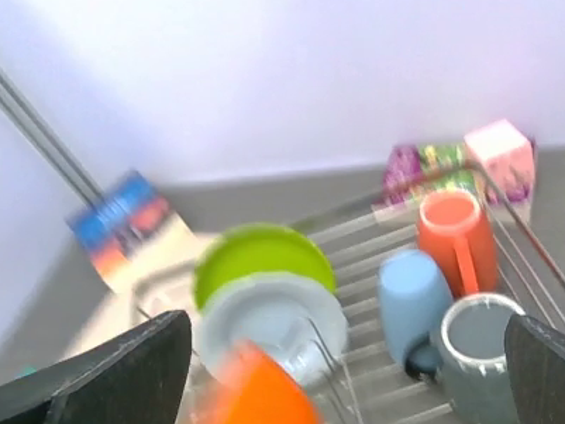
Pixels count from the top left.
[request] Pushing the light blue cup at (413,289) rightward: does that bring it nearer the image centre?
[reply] No
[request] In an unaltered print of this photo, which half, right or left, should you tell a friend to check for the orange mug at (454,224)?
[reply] Right
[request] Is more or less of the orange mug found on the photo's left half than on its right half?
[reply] Less
